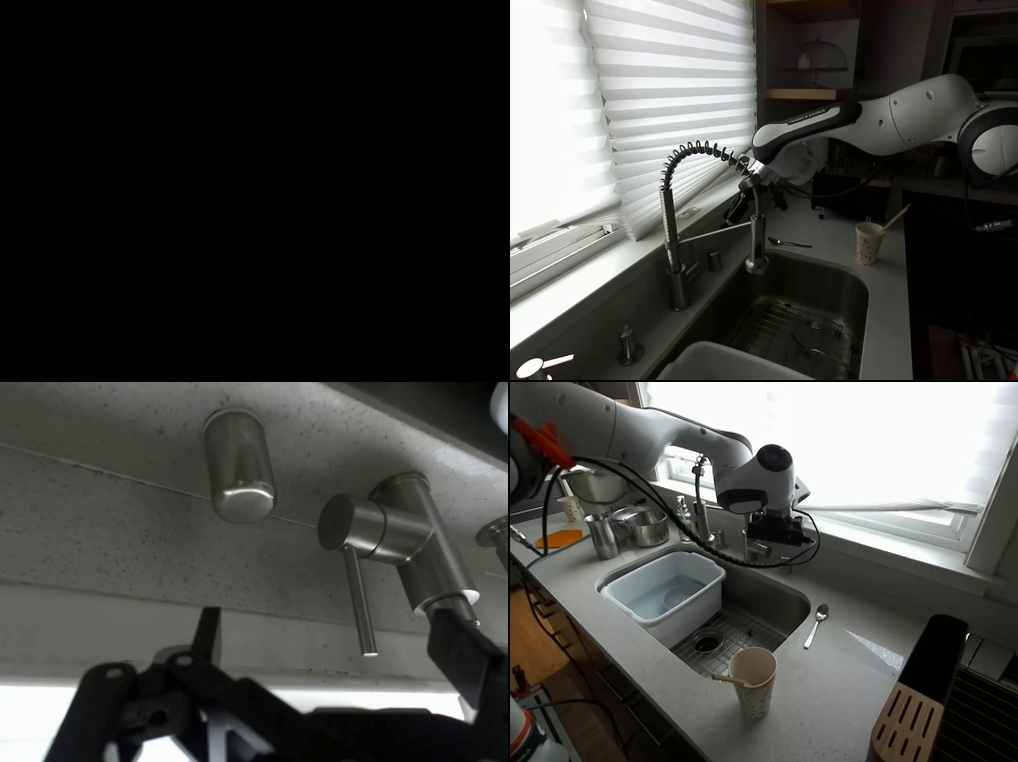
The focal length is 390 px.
- camera to the spot at (242, 459) distance pls
(Unit: cm)
- 24.8 centimeters.
- Could you tell me how far apart the metal cap at pixel (241, 466) and the spot at (286, 493) really are (cm)?
- 10.5 centimeters.
- If I drew a straight line from the spot at (424, 462) to the spot at (467, 475), how long would it be (cm)?
- 5.3 centimeters.
- What's the range from the camera to the metal cap at pixel (241, 466) (cm)?
- 24.5 centimeters.
- how far away is the spot at (424, 462) from the camera in this shot
(Unit: cm)
- 33.3 centimeters.
- Please tell me the depth of the spot at (311, 473) as seen from the camera. (Unit: cm)
- 32.7 centimeters.
- Depth of the spot at (486, 701) from the viewer (cm)?
- 8.9 centimeters.
- Estimate the distance between the camera and the spot at (467, 475). (Unit: cm)
- 35.4 centimeters.
